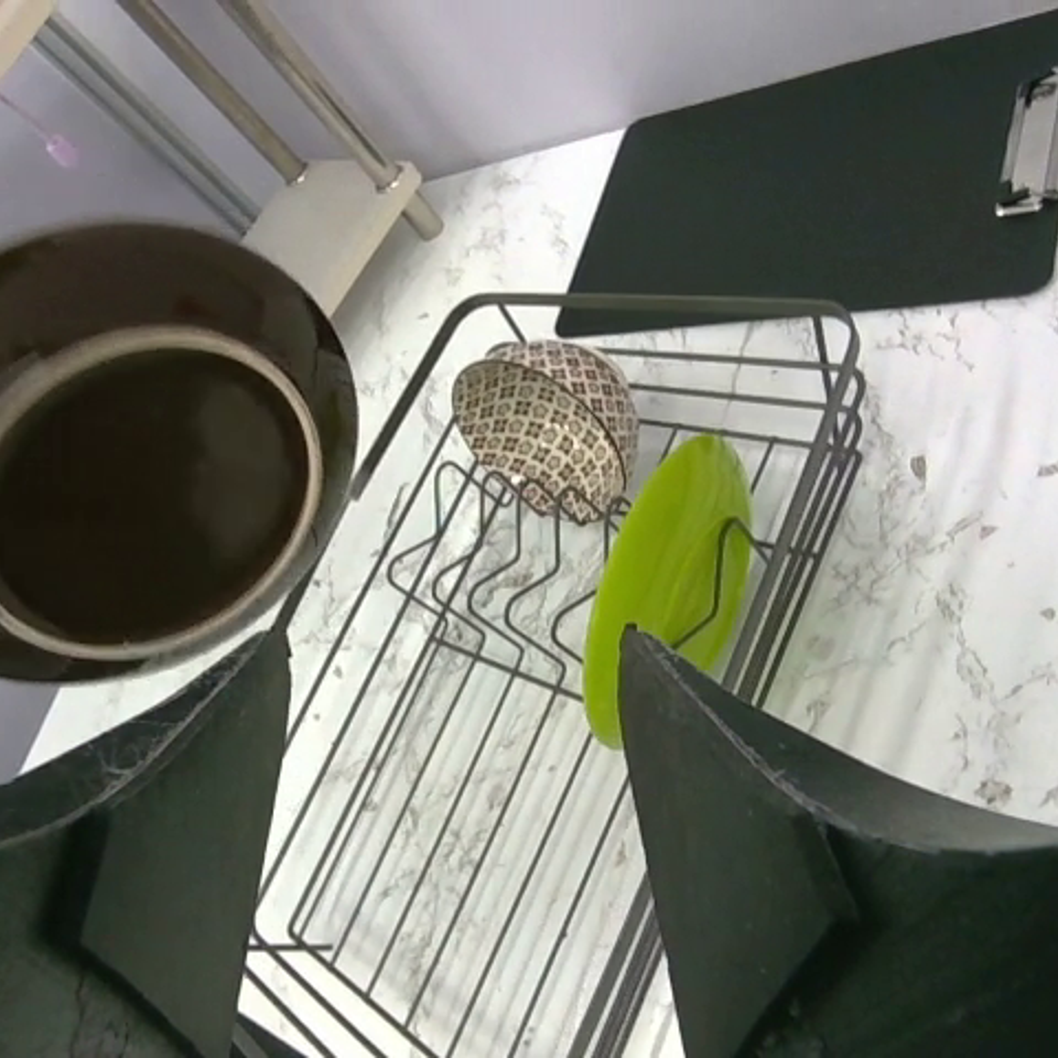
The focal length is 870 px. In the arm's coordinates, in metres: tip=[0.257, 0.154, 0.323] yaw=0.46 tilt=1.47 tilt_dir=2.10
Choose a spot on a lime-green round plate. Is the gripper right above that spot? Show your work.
Lime-green round plate: pixel (660, 571)
Spot straight below the gripper: (861, 909)
Error right in the image ≈ -0.024 m
Error up in the image ≈ 0.114 m
Image right, in the arm's axes = (cos(yaw), sin(yaw)) = (cos(0.46), sin(0.46)) = (0.896, 0.444)
Image up, in the arm's axes = (-sin(yaw), cos(yaw)) = (-0.444, 0.896)
Move = error right × image right + error up × image up = -0.024 × (0.896, 0.444) + 0.114 × (-0.444, 0.896) = (-0.072, 0.091) m
Target = tip + move = (0.257, 0.154) + (-0.072, 0.091) = (0.185, 0.245) m
Length of the move = √((-0.072)² + 0.091²) = 0.116 m
Lined up (within 0.02 m)? 0.116 ≥ 0.02, so no
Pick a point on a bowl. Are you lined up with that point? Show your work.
Bowl: pixel (102, 428)
Spot straight below the gripper: (861, 909)
Error right in the image ≈ -0.110 m
Error up in the image ≈ 0.093 m
Image right, in the arm's axes = (cos(yaw), sin(yaw)) = (cos(0.46), sin(0.46)) = (0.896, 0.444)
Image up, in the arm's axes = (-sin(yaw), cos(yaw)) = (-0.444, 0.896)
Move = error right × image right + error up × image up = -0.110 × (0.896, 0.444) + 0.093 × (-0.444, 0.896) = (-0.140, 0.034) m
Target = tip + move = (0.257, 0.154) + (-0.140, 0.034) = (0.117, 0.188) m
Length of the move = √((-0.140)² + 0.034²) = 0.144 m
Lined up (within 0.02 m)? 0.144 ≥ 0.02, so no
